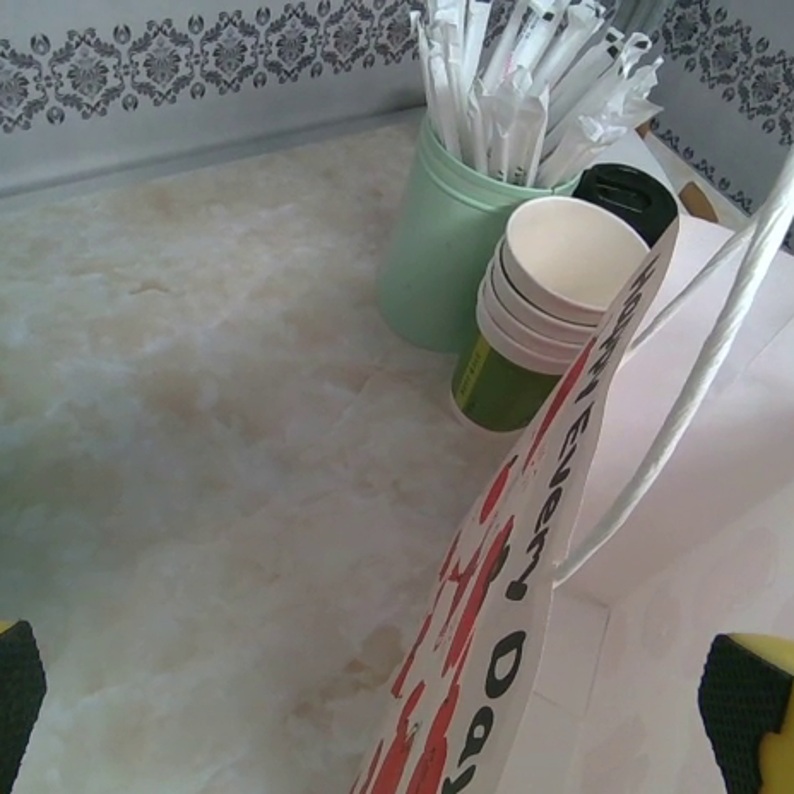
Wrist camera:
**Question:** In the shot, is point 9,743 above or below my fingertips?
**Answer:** below

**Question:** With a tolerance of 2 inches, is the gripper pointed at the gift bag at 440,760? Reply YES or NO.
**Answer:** NO

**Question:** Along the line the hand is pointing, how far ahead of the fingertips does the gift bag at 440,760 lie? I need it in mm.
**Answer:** 38 millimeters

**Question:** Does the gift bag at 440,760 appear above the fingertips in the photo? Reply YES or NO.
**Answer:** NO

